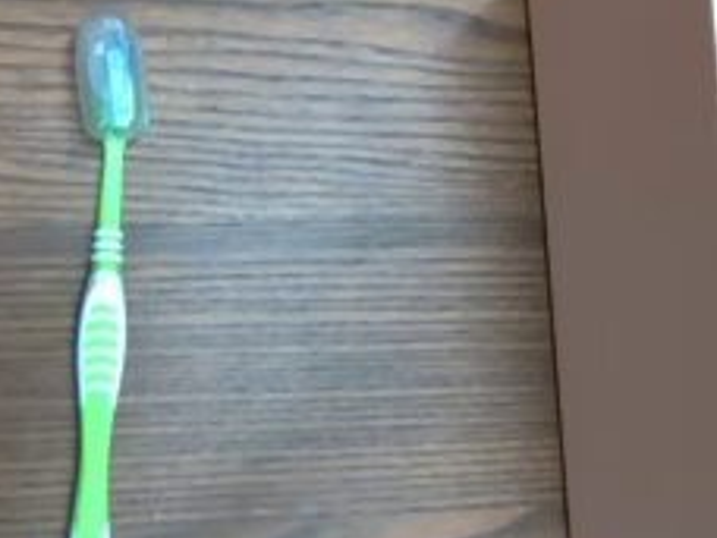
1. Say the depth of the spot at pixel (592, 536). I need it in cm. A rough figure will do. Say it as you would aloud.
thirty-one centimetres
2. Say the depth of the spot at pixel (322, 410). I need it in cm. A rough figure will do. Say it as you would aloud.
thirty-one centimetres
3. Say the depth of the spot at pixel (350, 344). I need it in cm. A rough figure will do. Say it as you would aloud.
thirty-one centimetres
4. Say the depth of the spot at pixel (231, 473). I need it in cm. A rough figure will do. Say it as you would aloud.
thirty centimetres
5. Say the depth of the spot at pixel (432, 209). I need it in cm. A rough figure will do. Say it as you would aloud.
thirty-two centimetres
6. Say the depth of the spot at pixel (369, 250). I need it in cm. A rough figure will do. Say it as you would aloud.
thirty-one centimetres
7. Guess how far the spot at pixel (407, 7) is from the lens. I need it in cm. A rough figure will do. Say it as you would aloud.
thirty-two centimetres
8. Measure how far the spot at pixel (592, 536) and the spot at pixel (322, 410) are from each other. I need it in cm. A rough figure will do. Say it as you would aloud.
nine centimetres
